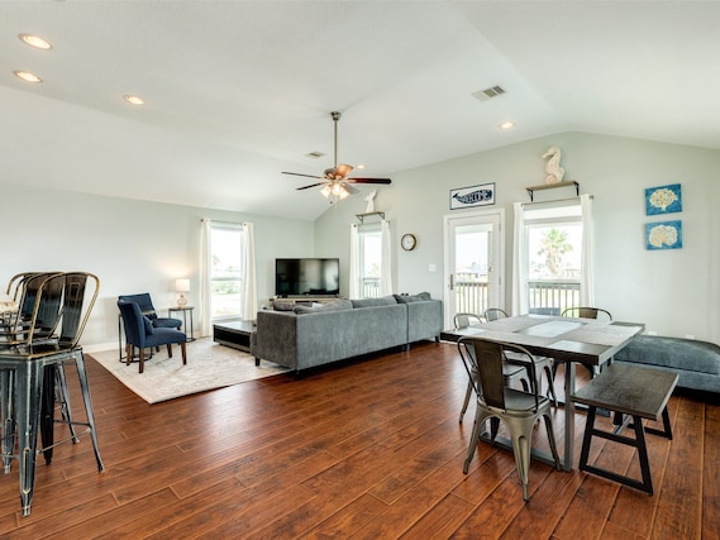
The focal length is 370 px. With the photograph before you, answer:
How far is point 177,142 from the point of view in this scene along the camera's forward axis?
17.2 ft

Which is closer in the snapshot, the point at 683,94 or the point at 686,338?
the point at 683,94

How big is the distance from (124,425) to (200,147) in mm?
3953

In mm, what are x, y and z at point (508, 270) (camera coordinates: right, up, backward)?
(2240, 0, -5519)

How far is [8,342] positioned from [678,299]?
19.7ft

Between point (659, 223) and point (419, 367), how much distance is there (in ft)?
10.8

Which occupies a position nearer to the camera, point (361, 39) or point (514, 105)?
point (361, 39)

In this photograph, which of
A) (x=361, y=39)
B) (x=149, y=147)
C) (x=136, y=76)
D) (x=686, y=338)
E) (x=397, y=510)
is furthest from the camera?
(x=149, y=147)

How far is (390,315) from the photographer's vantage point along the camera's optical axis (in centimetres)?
515

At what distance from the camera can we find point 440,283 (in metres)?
6.33

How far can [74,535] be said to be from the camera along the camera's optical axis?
177 centimetres

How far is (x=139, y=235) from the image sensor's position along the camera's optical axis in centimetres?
622

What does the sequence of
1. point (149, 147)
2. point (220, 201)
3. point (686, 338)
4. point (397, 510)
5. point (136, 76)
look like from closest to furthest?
point (397, 510)
point (136, 76)
point (686, 338)
point (149, 147)
point (220, 201)

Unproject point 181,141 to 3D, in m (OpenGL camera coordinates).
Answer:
(-2.50, 1.81, -5.24)

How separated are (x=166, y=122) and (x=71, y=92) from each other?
3.18 feet

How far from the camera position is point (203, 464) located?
239cm

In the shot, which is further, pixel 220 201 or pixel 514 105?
pixel 220 201

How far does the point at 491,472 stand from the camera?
226 centimetres

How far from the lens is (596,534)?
1718mm

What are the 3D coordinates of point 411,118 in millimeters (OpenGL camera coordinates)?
(635, 1843, -4467)

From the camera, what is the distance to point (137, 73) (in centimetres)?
337

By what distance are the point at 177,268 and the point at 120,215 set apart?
122 centimetres

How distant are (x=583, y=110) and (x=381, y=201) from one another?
3.82 m
